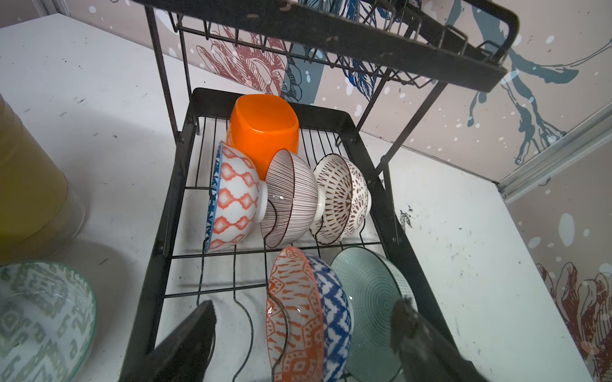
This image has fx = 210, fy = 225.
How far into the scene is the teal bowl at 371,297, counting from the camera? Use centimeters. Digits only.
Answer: 22.0
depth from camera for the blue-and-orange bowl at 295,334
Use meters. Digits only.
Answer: 0.229
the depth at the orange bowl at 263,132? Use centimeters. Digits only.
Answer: 27.6
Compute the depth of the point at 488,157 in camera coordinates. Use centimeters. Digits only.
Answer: 55.7
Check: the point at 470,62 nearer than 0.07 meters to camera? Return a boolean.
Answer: False
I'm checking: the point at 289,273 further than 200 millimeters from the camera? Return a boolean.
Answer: True
